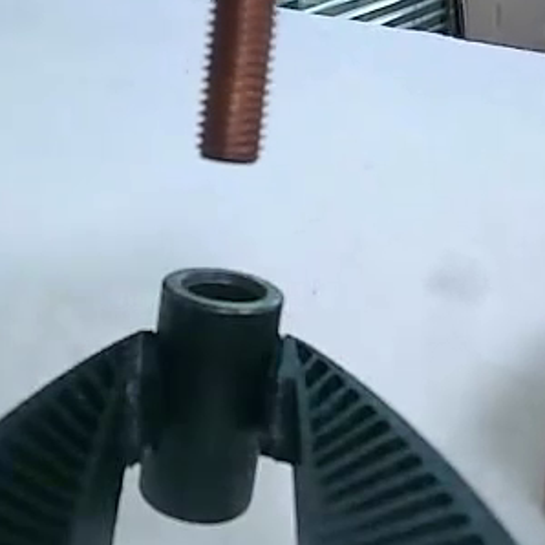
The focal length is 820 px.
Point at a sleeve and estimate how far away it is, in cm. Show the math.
Position in the image: (213, 397)
Edges: (192, 522), (224, 270)
Apparent span = √((224 − 192)² + (522 − 270)²) = 254 px
Real span ≈ 3.9 cm
Distance from the camera = focal length × real span ÷ apparent span = 820 × 3.9 ÷ 254 = 12.6 cm
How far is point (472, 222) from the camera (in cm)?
28.8
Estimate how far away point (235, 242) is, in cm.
28.4
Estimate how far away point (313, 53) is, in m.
0.460
